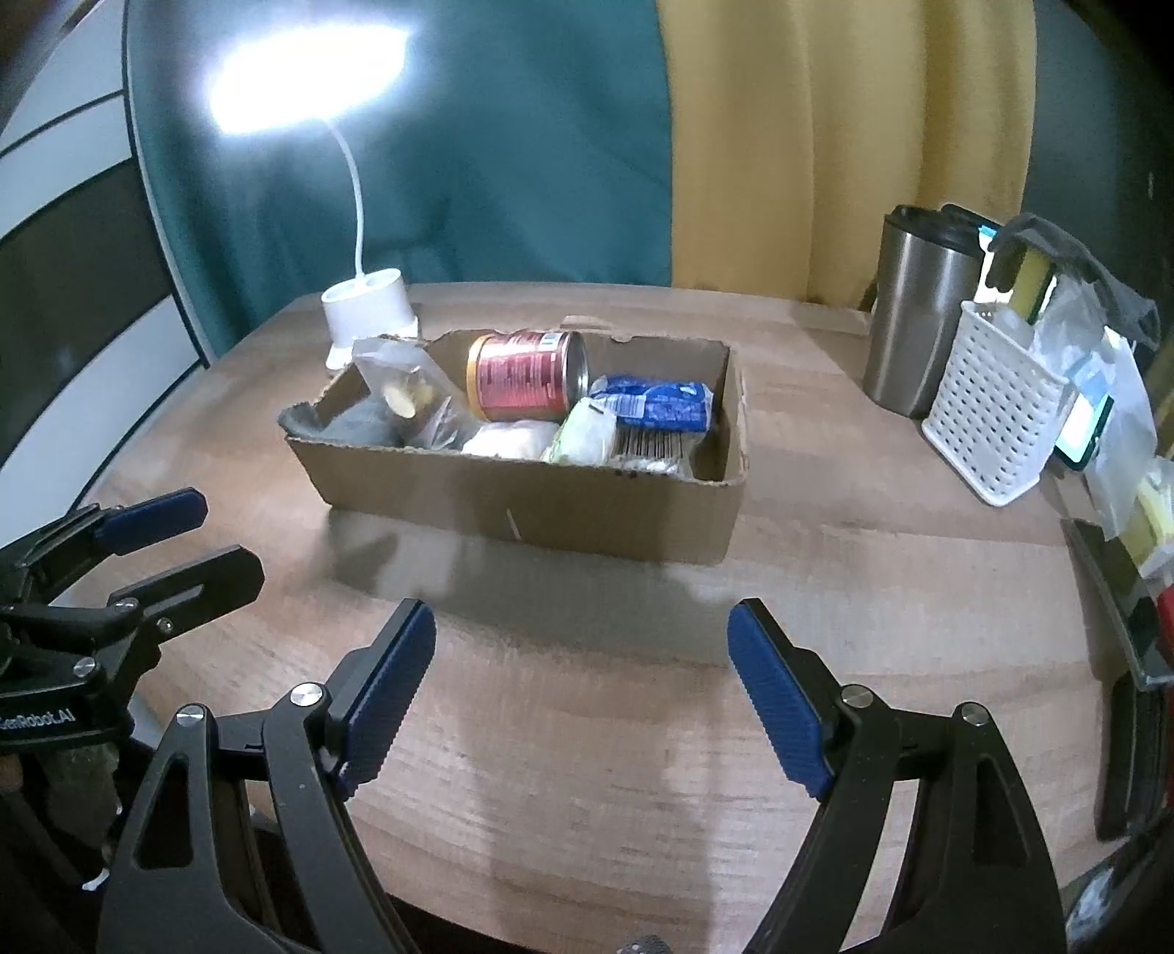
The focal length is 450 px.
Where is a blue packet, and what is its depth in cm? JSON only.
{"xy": [657, 404], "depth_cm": 23.8}
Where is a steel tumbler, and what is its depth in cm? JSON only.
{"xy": [921, 323], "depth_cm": 25.0}
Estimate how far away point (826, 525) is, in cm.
24.3
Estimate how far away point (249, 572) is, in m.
0.110
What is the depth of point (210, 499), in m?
0.295
